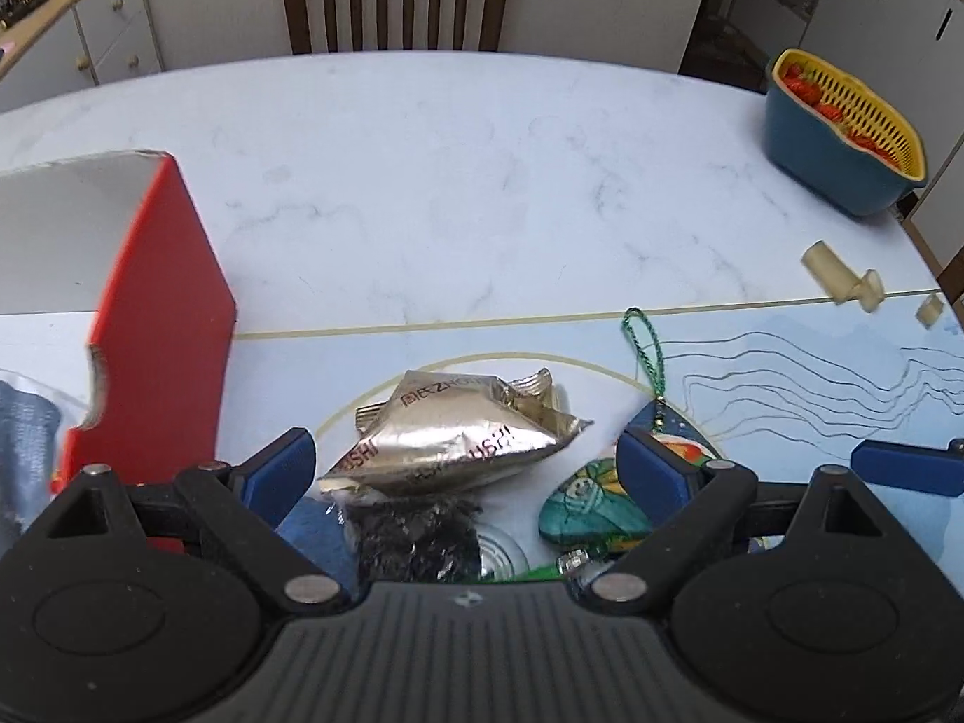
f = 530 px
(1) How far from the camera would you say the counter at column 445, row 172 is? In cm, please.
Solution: 35.0 cm
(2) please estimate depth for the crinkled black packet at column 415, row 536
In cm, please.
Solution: 17.4 cm
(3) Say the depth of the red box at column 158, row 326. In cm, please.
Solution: 17.7 cm
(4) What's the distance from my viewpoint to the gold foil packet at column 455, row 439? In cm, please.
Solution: 18.1 cm
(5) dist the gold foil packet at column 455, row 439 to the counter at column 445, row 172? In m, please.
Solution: 0.219 m
